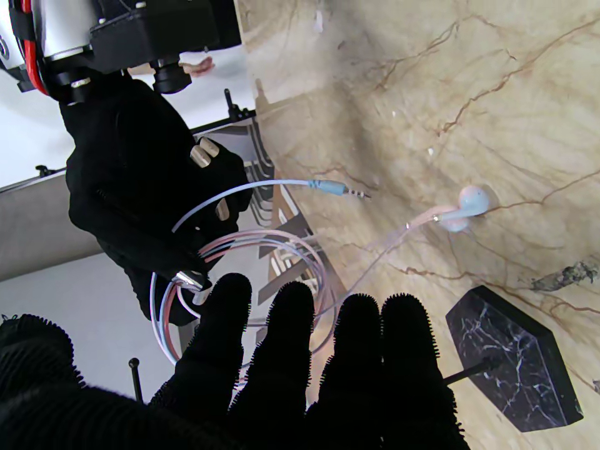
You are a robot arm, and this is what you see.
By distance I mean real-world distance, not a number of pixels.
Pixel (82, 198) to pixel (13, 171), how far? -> About 99.5 cm
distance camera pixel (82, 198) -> About 14.8 cm
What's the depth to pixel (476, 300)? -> About 24.5 cm
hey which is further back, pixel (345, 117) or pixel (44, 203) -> Pixel (44, 203)
